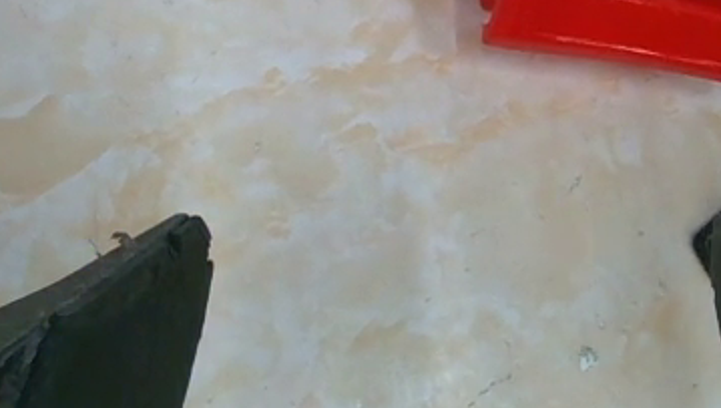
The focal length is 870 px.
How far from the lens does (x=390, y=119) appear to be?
1.023ft

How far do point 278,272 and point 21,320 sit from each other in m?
0.186

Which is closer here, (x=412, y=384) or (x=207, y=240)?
(x=207, y=240)

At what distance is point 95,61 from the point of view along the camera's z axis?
0.286m

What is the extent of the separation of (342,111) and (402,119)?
2.3cm

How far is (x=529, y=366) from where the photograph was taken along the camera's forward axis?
0.309 metres

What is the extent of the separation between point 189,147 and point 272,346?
0.227 feet

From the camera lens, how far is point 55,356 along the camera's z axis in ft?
0.329

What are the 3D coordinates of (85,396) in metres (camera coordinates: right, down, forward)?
(-0.032, 0.022, 0.108)

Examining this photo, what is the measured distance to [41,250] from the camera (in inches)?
10.68

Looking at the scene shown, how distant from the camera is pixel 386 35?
1.043 ft

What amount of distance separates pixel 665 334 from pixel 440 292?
0.094m

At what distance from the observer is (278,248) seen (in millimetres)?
292

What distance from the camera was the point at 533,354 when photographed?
31.0cm

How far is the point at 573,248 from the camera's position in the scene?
323 millimetres

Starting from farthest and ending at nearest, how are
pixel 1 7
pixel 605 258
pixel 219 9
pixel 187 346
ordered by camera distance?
pixel 605 258 > pixel 219 9 > pixel 1 7 > pixel 187 346

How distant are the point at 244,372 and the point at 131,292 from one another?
166 millimetres

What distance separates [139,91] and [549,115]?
0.495ft

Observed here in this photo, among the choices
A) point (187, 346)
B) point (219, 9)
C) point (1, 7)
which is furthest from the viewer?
point (219, 9)

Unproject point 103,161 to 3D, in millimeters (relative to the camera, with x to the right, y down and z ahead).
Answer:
(-79, -14, 281)

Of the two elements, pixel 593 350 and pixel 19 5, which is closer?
pixel 19 5

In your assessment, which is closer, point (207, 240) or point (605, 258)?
point (207, 240)

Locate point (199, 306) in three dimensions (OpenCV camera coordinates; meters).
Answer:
(-0.027, 0.017, 0.152)
